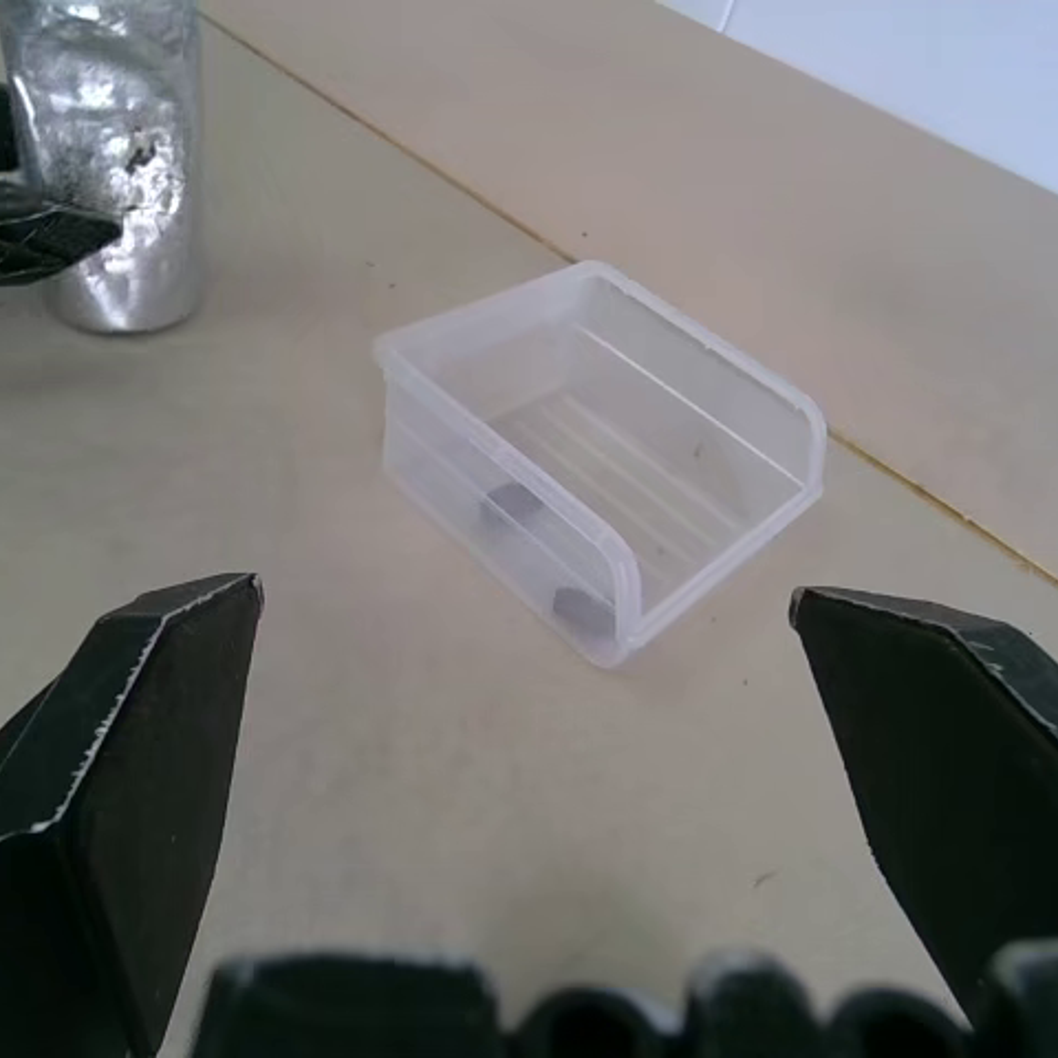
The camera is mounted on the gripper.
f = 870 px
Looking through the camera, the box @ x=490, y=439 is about 23 cm away.
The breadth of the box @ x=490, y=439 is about 11 cm.
